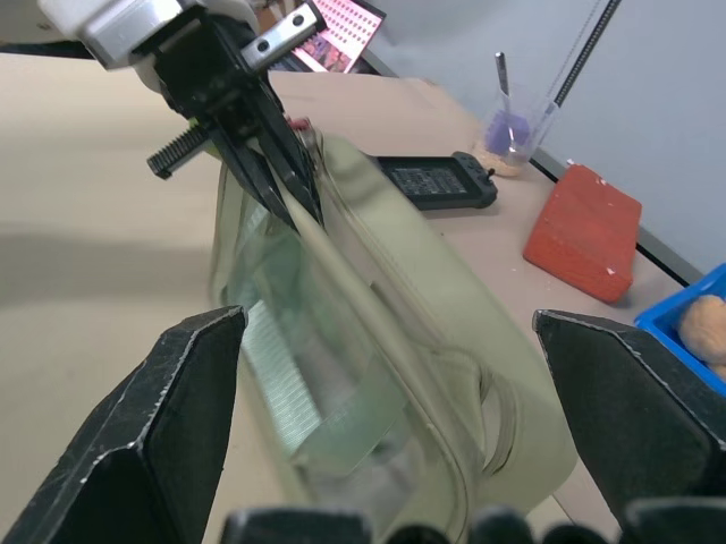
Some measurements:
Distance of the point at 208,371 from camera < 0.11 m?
Yes
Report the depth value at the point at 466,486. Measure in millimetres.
154 mm
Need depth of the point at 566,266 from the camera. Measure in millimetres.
525 mm
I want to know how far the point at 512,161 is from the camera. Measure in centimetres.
69.9 cm
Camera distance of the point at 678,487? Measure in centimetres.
6.2 cm
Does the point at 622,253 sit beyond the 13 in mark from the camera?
Yes
